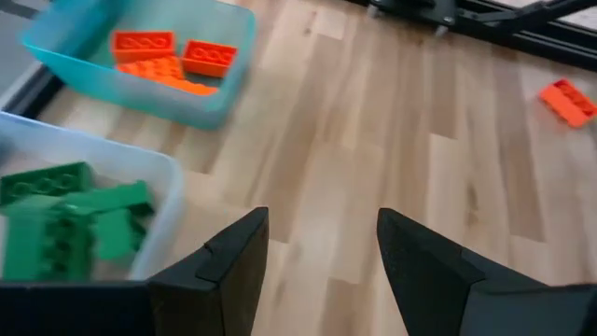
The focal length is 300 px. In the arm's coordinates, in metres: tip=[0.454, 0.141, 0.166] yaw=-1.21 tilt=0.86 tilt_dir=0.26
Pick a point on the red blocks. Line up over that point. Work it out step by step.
Red blocks: pixel (169, 56)
Spot straight below the gripper: (290, 289)
Gap right in the image: about -0.140 m
Gap up in the image: about 0.235 m
Image right, in the arm's axes = (cos(yaw), sin(yaw)) = (cos(-1.21), sin(-1.21)) = (0.353, -0.936)
Image up, in the arm's axes = (-sin(yaw), cos(yaw)) = (0.936, 0.353)
Move = gap right * image right + gap up * image up = -0.140 * (0.353, -0.936) + 0.235 * (0.936, 0.353) = (0.171, 0.214) m
Target = tip + move = (0.454, 0.141) + (0.171, 0.214) = (0.625, 0.355) m
Distance to move = sqrt(0.171^2 + 0.214^2) = 0.274 m
Already lined up (within 0.02 m)? 0.274 >= 0.02, so no
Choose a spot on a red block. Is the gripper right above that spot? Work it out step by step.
Red block: pixel (569, 101)
Spot straight below the gripper: (290, 289)
Gap right in the image: about 0.352 m
Gap up in the image: about 0.225 m
Image right, in the arm's axes = (cos(yaw), sin(yaw)) = (cos(-1.21), sin(-1.21)) = (0.353, -0.936)
Image up, in the arm's axes = (-sin(yaw), cos(yaw)) = (0.936, 0.353)
Move = gap right * image right + gap up * image up = 0.352 * (0.353, -0.936) + 0.225 * (0.936, 0.353) = (0.335, -0.250) m
Target = tip + move = (0.454, 0.141) + (0.335, -0.250) = (0.789, -0.109) m
Distance to move = sqrt(0.335^2 + (-0.250)^2) = 0.418 m
Lined up (within 0.02 m)? 0.418 >= 0.02, so no
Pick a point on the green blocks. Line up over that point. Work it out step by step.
Green blocks: pixel (65, 219)
Spot straight below the gripper: (290, 289)
Gap right in the image: about -0.161 m
Gap up in the image: about 0.034 m
Image right, in the arm's axes = (cos(yaw), sin(yaw)) = (cos(-1.21), sin(-1.21)) = (0.353, -0.936)
Image up, in the arm's axes = (-sin(yaw), cos(yaw)) = (0.936, 0.353)
Move = gap right * image right + gap up * image up = -0.161 * (0.353, -0.936) + 0.034 * (0.936, 0.353) = (-0.025, 0.163) m
Target = tip + move = (0.454, 0.141) + (-0.025, 0.163) = (0.429, 0.304) m
Distance to move = sqrt((-0.025)^2 + 0.163^2) = 0.165 m
Already lined up (within 0.02 m)? 0.165 >= 0.02, so no
